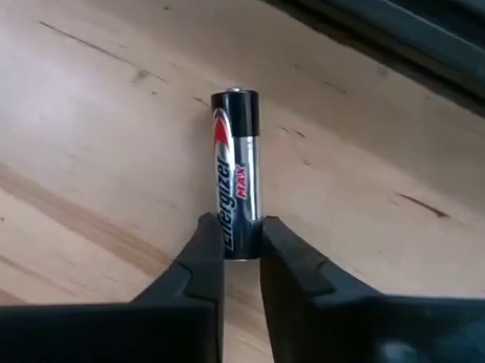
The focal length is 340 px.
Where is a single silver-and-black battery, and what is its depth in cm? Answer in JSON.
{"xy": [236, 157], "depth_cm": 8.7}
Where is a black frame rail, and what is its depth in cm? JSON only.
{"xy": [413, 38], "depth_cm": 8.5}
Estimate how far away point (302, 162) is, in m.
0.096
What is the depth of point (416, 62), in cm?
8.8
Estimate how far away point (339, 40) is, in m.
0.091
